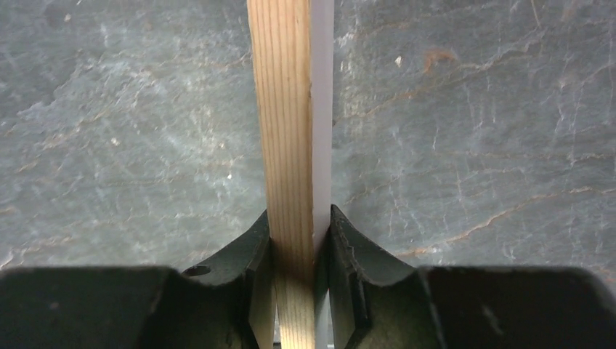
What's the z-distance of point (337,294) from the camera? Roughly 98 mm.
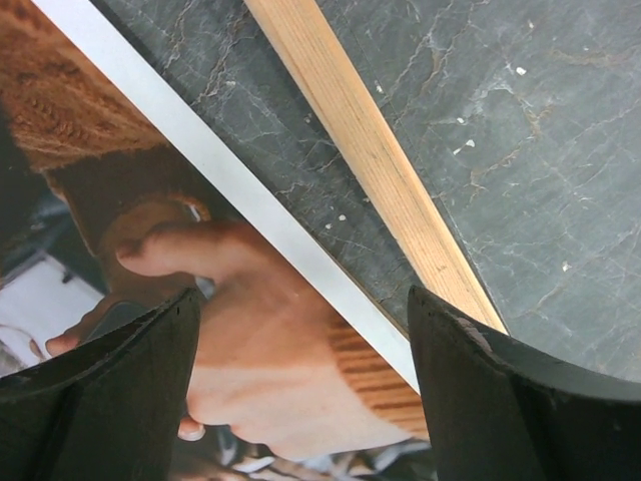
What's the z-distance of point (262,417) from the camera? Roughly 235 mm.
